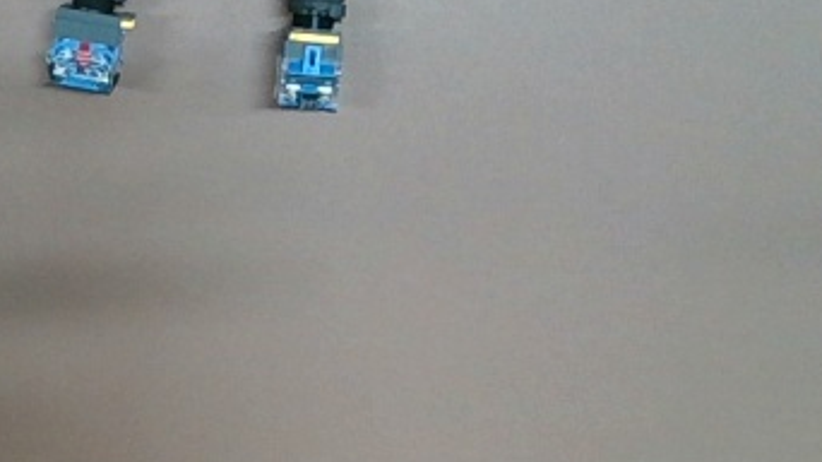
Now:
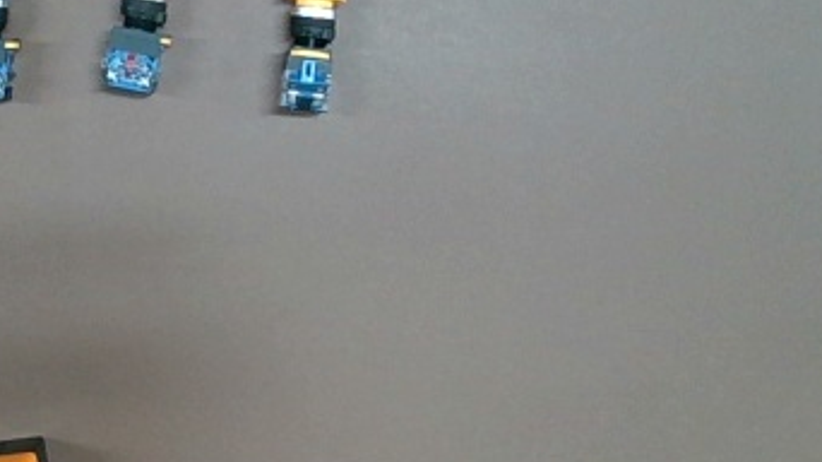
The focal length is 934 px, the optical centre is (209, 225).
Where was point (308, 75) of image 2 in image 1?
[312, 65]
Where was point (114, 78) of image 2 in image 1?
[62, 74]
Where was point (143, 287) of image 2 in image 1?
[113, 323]
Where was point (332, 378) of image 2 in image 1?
[346, 421]
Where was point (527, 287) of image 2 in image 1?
[580, 308]
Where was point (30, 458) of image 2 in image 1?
out of view
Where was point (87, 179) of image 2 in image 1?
[38, 196]
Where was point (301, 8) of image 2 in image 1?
out of view
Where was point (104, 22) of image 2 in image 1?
out of view
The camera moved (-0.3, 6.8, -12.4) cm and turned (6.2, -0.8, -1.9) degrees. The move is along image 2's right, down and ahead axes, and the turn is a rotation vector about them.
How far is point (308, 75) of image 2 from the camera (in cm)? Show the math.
Match in image 1: (312, 65)
Lens distortion: small
With the camera's turn undone = (312, 65) rotated by (-6.2, 0.8, 1.9) degrees = (327, 171)
Parallax in y = 171 - 75 = 96 px
Pixels from centre = 171 - 225 = -54 px
Depth = (focal length · move down - pixels from centre · move ahead) / parallax = (934 · 6.8 - (-54) · (-12.4)) / 96 = (6351.2 - 669.6) / 96 = 5681.6 / 96 = 59.2 cm
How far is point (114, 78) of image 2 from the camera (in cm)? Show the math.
Match in image 1: (62, 74)
Lens distortion: small
With the camera's turn undone = (62, 74) rotated by (-6.2, 0.8, 1.9) degrees = (80, 172)
Parallax in y = 172 - 78 = 94 px
Pixels from centre = 172 - 225 = -53 px
Depth = (focal length · move down - pixels from centre · move ahead) / parallax = (934 · 6.8 - (-53) · (-12.4)) / 94 = (6351.2 - 657.2) / 94 = 5694 / 94 = 60.6 cm
